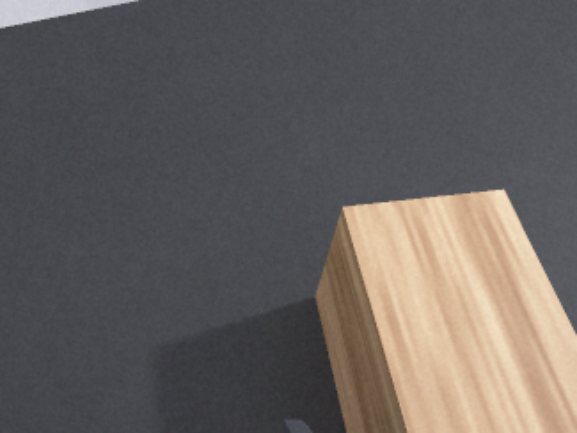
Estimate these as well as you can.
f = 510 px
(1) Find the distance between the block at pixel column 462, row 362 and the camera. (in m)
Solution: Depth: 0.127 metres.
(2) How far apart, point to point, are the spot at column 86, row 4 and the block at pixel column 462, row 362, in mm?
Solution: I'd say 1834 millimetres.
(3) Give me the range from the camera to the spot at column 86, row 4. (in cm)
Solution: Around 166.4 centimetres.
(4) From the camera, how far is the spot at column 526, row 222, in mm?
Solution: About 225 millimetres from the camera.
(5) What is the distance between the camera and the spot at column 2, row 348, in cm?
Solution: I'd estimate 16.8 centimetres.
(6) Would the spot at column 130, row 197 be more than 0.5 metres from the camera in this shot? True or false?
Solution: false
